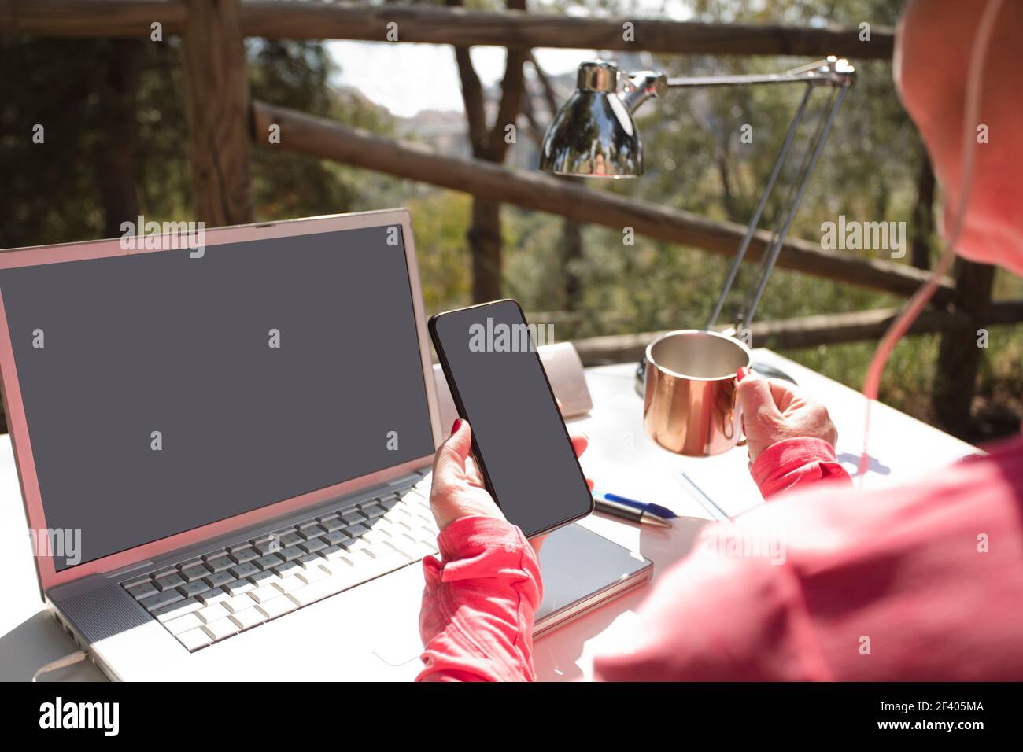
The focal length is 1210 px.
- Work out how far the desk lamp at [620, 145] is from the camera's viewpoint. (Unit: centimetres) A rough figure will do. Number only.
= 107
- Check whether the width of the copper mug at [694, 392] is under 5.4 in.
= yes
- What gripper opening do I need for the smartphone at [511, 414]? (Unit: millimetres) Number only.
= 61
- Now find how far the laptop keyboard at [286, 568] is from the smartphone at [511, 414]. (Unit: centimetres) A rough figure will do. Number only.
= 19
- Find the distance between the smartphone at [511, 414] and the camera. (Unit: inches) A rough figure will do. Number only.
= 34
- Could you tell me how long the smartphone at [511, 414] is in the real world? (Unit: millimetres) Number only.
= 168
